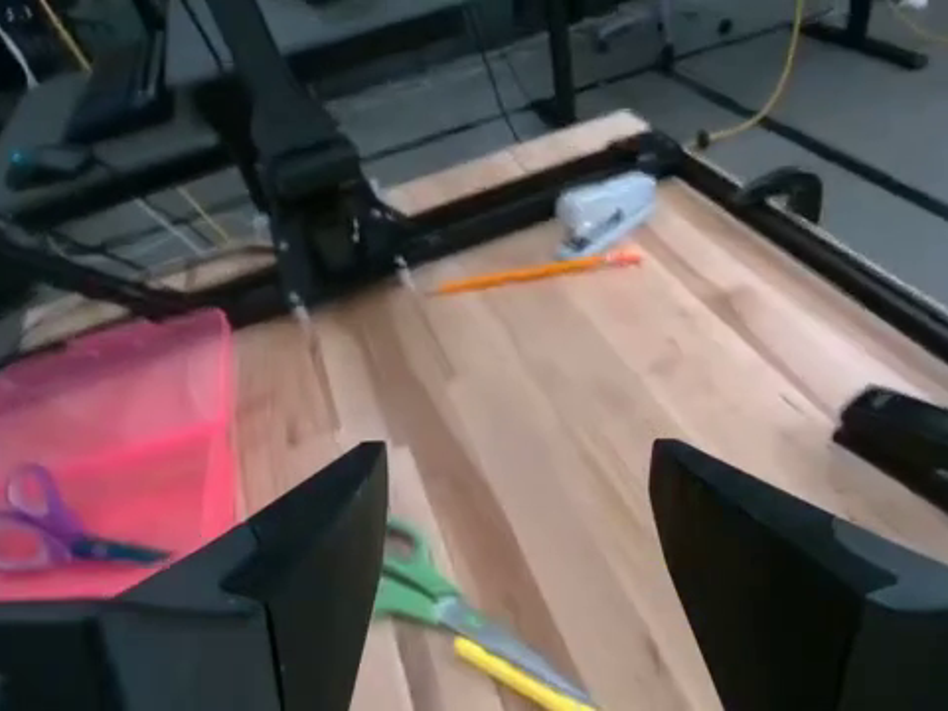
Please give the horizontal and the vertical move that line up the jaws with the green scissors. Give it in centimetres. No need to be exact. Tell me briefly.
Approximately 4 cm to the left and 21 cm down.
fingertips to the yellow marker at <478, 658> under 20 cm?
no
What is the depth gap between the gripper fingertips and the green scissors, along the approach direction only in centimetres? No need to be exact. Tell me briefly.
It's 21 cm.
